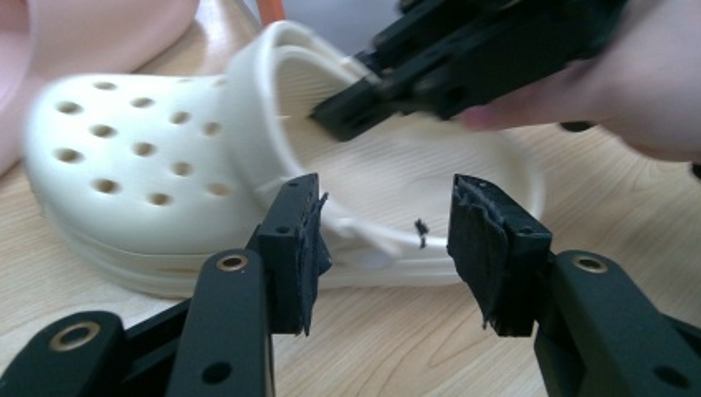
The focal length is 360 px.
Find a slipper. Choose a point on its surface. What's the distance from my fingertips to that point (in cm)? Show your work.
Where the fingertips would meet: pixel (381, 222), depth ≈ 11.4 cm
Slipper: pixel (164, 154), depth ≈ 15.7 cm
Forward = object depth - fingertip depth = 15.7 - 11.4 = 4.3 cm
Right of the fingertips ≈ -9.1 cm
Down from the fingertips ≈ -2.7 cm
Straight-line distance = √(forward² + right² + down²) = √(4.3² + (-9.1)² + (-2.7)²) = 10.4 cm
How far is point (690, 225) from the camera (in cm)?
29.3
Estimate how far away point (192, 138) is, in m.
0.16
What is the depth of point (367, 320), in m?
0.21
